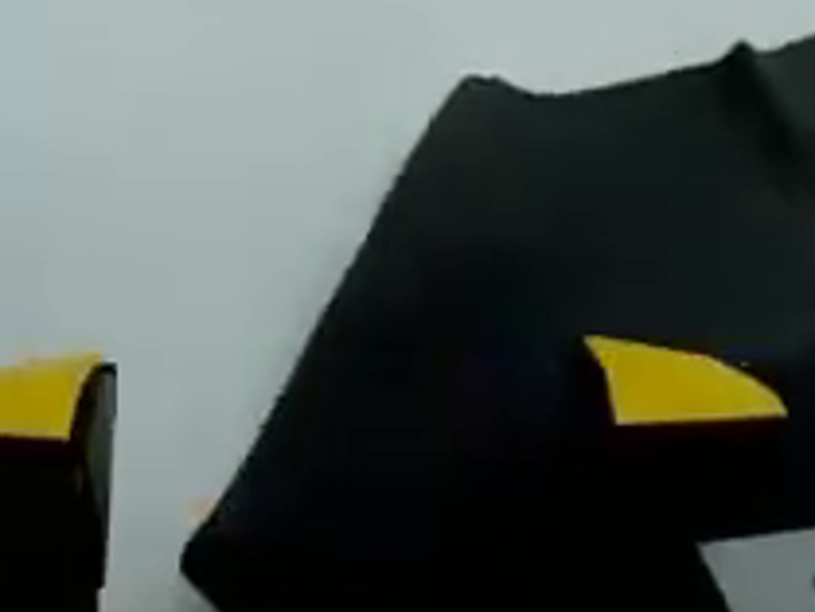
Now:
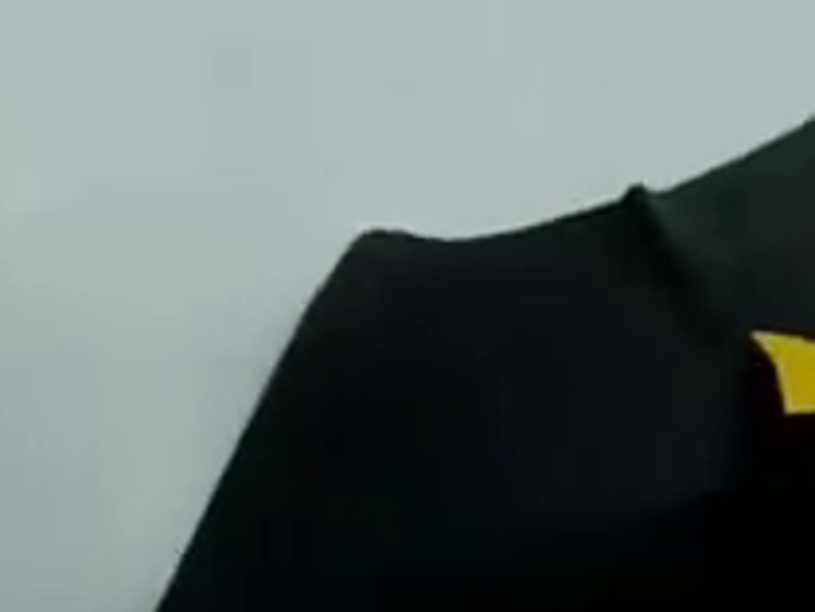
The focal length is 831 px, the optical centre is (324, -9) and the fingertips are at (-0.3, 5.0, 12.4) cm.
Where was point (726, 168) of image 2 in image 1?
out of view
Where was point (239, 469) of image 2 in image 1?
[341, 307]
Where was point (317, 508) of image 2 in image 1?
[423, 357]
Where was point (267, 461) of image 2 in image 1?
[370, 300]
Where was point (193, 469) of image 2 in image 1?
[292, 305]
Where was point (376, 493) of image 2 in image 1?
[484, 343]
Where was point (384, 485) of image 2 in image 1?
[492, 334]
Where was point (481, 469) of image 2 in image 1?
[593, 321]
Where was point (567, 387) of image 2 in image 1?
[678, 239]
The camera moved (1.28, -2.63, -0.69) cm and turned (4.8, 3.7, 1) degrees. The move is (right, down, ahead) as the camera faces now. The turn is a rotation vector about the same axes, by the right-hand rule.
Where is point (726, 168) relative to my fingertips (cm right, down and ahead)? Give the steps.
In image 1: out of view, so can't triangulate
Depth ≈ 23.5 cm
Right of the camera ≈ 12.6 cm
Down from the camera ≈ 5.6 cm
Offset = (right, down, depth) − fingertips = (12.6, 5.6, 23.5) − (-0.3, 5.0, 12.4) = (12.9, 0.6, 11.1) cm
Between the fingers? no
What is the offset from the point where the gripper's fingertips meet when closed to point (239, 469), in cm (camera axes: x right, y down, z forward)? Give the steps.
In image 1: (341, 307)
Lens distortion: too large to triangulate
Depth ≈ 17.3 cm
Right of the camera ≈ -2.0 cm
Down from the camera ≈ 11.4 cm
Offset = (right, down, depth) − fingertips = (-2.0, 11.4, 17.3) − (-0.3, 5.0, 12.4) = (-1.7, 6.4, 4.9) cm
Between the fingers? no
